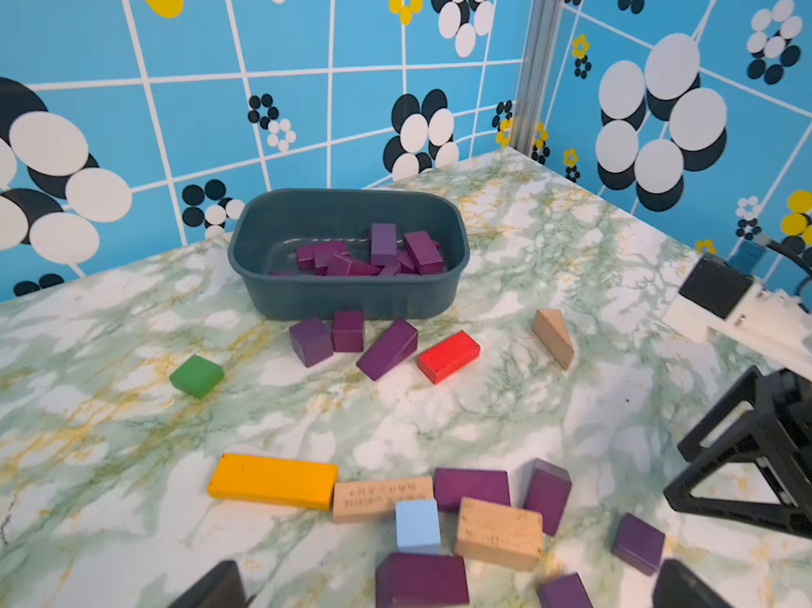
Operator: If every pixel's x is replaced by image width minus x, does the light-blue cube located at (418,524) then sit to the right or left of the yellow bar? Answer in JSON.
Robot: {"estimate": "left"}
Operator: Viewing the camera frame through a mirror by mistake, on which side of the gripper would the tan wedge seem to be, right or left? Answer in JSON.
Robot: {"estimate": "left"}
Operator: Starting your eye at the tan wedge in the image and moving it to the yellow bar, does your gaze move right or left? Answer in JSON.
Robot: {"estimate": "left"}
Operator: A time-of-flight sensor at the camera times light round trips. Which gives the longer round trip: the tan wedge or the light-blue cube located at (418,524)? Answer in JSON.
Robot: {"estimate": "the tan wedge"}
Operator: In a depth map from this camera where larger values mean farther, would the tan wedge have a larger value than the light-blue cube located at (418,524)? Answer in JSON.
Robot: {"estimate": "yes"}
